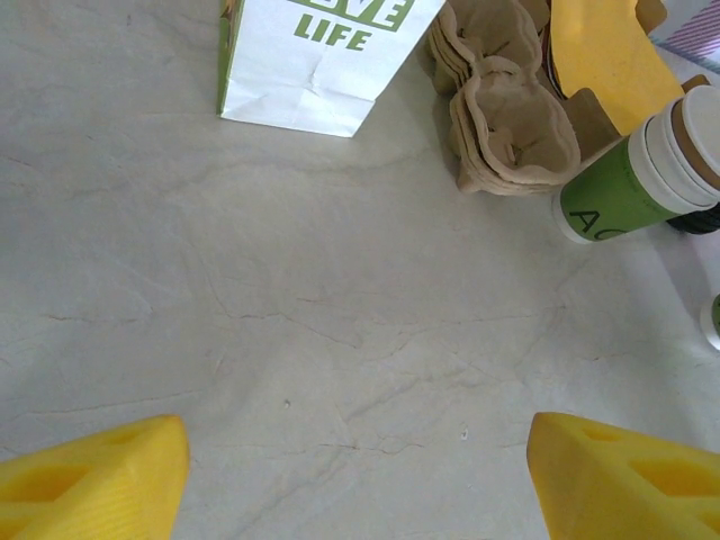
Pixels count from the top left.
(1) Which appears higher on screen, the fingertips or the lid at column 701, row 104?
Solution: The lid at column 701, row 104
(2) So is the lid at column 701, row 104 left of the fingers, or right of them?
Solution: Right
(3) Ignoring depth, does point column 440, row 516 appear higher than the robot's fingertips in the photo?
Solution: No
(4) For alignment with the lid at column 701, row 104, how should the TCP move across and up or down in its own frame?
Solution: 25.4 centimetres to the right, 4.2 centimetres up
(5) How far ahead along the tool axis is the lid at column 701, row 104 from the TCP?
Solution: Roughly 27.2 centimetres
